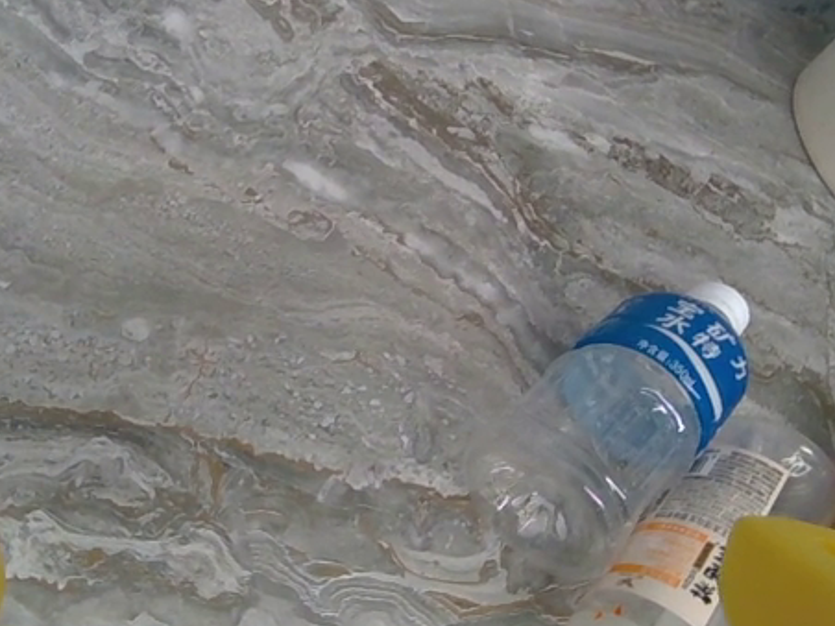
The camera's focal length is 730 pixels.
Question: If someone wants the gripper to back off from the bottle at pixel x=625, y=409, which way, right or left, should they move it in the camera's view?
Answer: left

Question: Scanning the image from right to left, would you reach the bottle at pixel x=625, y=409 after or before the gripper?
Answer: before

